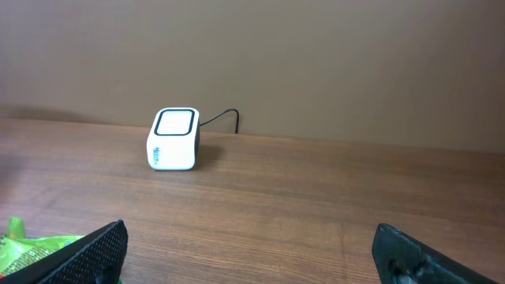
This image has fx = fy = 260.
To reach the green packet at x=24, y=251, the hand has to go left.
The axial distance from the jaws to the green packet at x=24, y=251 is 0.119m.
